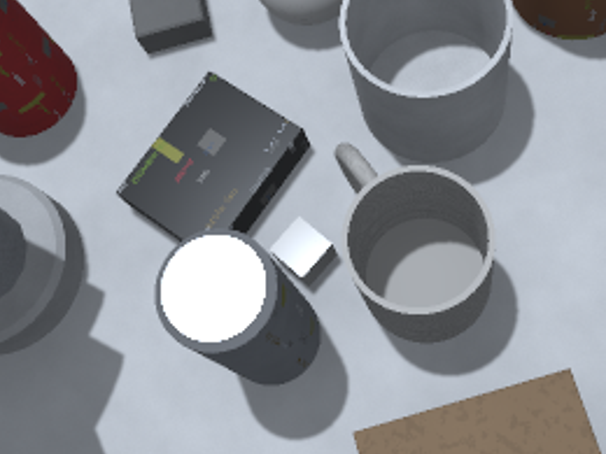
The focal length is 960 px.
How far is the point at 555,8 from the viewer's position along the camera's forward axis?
51.1 centimetres

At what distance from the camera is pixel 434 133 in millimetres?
497

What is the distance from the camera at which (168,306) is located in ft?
1.327

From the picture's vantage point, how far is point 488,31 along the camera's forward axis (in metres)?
0.521

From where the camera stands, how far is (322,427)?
1.687 feet

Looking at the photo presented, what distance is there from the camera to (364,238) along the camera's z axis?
1.640 ft

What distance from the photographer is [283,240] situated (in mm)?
519

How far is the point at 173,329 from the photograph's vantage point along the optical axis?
1.321ft
